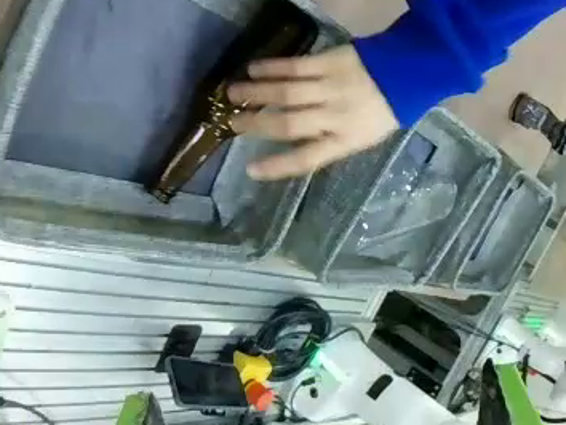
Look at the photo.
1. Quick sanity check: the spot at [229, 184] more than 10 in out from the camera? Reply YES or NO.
YES
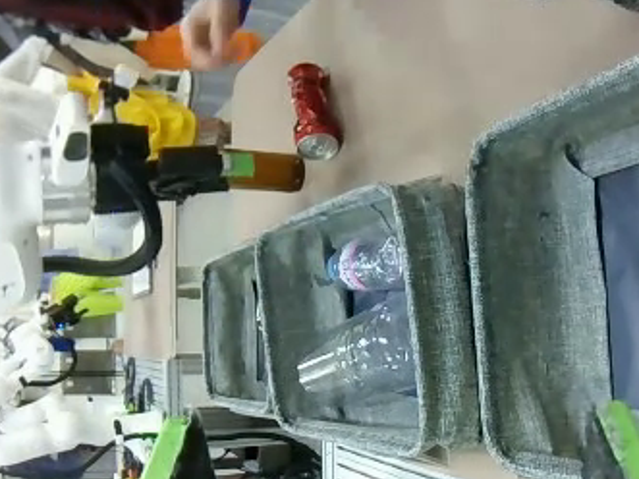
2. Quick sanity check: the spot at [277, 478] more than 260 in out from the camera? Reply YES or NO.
NO
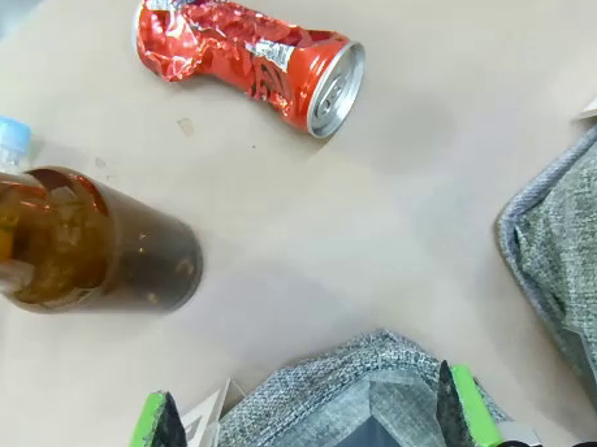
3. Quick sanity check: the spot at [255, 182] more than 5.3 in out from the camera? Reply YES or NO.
YES
